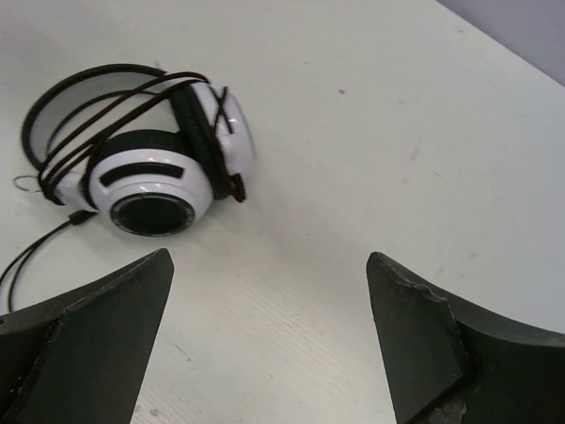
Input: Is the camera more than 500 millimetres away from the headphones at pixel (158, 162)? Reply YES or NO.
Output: NO
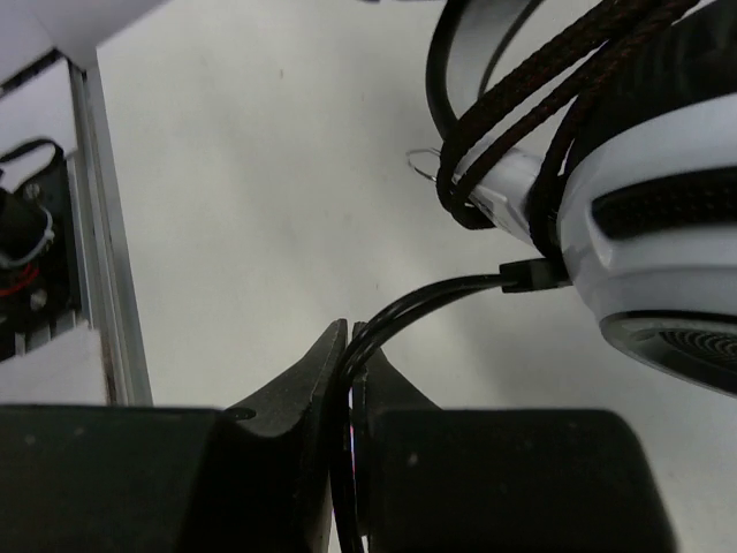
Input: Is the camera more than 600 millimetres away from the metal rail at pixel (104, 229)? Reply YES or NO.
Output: NO
